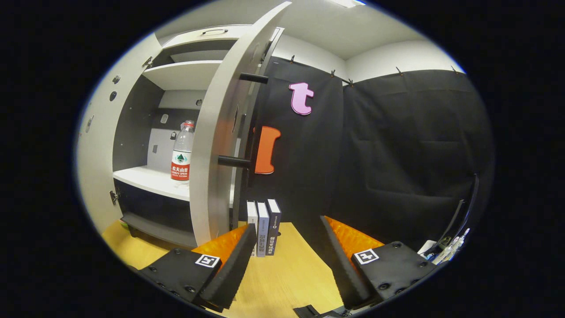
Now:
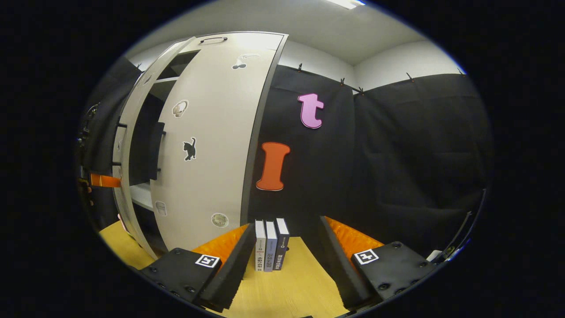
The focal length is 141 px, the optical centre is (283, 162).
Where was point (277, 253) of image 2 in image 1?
[270, 235]
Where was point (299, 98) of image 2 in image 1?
[290, 86]
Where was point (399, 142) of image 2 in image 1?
[387, 130]
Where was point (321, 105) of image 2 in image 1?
[311, 93]
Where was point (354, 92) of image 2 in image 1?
[343, 83]
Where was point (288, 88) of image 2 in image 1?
[280, 77]
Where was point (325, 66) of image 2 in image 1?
[316, 59]
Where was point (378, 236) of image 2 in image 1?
[368, 221]
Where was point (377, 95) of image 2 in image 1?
[366, 86]
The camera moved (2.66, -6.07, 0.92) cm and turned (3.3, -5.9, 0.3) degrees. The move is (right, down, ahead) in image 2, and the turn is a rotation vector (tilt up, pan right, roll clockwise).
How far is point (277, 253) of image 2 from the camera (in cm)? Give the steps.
Match in image 1: (270, 235)
Lens distortion: too large to triangulate
Depth by eye ≈ 45.7 cm
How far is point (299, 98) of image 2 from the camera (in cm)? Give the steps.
Match in image 1: (290, 86)
Lens distortion: too large to triangulate
Depth by eye ≈ 86.6 cm
